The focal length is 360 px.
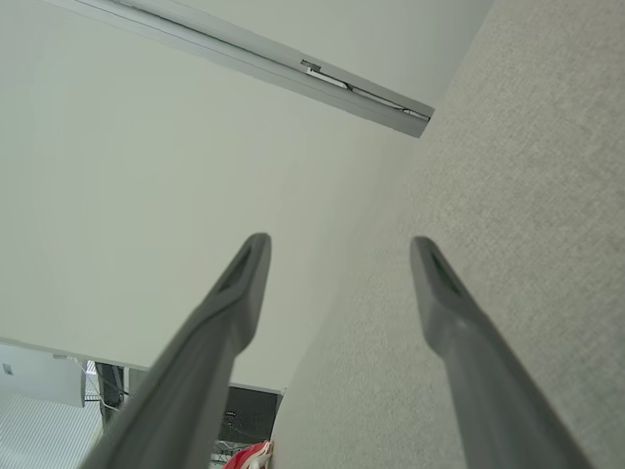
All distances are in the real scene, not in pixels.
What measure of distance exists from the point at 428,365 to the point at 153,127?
26.66 inches

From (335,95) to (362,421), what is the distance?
53.7 centimetres

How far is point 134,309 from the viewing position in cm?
101.2

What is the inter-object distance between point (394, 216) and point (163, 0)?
524 millimetres

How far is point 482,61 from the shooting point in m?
0.288

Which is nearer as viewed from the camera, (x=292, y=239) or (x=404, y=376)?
(x=404, y=376)

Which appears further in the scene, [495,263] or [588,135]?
[495,263]

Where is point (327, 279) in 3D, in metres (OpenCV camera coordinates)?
(0.038, 0.113, 0.906)

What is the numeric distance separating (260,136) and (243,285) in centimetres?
65.2

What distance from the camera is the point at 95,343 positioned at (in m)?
1.105

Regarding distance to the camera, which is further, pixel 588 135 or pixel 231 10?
pixel 231 10

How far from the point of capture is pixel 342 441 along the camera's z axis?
0.333 metres

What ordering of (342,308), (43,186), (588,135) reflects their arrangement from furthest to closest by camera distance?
(43,186) > (342,308) > (588,135)

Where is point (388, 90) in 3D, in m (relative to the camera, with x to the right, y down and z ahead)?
(0.137, -0.260, 0.627)

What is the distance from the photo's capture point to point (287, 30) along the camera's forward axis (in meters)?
0.585

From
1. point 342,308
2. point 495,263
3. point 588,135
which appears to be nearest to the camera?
point 588,135

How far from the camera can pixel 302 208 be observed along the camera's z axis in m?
0.785

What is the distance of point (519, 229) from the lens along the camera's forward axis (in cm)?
18.4

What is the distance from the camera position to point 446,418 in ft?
0.655

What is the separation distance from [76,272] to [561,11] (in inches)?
42.38

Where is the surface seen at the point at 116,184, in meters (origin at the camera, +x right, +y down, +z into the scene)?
(-0.413, -0.106, 0.786)

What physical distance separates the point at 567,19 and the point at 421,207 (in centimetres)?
16.6

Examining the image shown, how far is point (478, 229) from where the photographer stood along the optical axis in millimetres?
218
